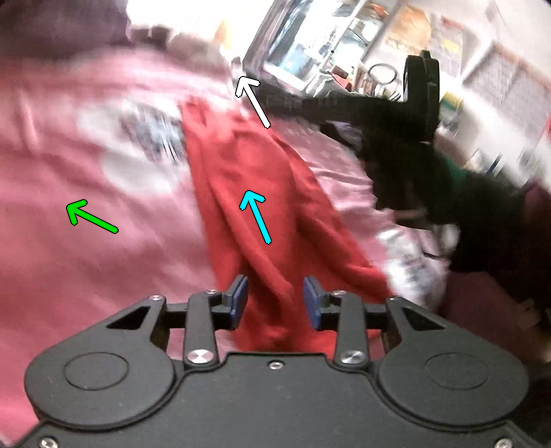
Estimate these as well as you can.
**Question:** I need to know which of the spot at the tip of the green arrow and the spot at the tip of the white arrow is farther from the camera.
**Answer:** the spot at the tip of the white arrow

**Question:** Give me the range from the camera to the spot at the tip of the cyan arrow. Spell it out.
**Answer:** twenty-four centimetres

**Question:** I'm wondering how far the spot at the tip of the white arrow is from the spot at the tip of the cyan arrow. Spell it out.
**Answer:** forty-five centimetres

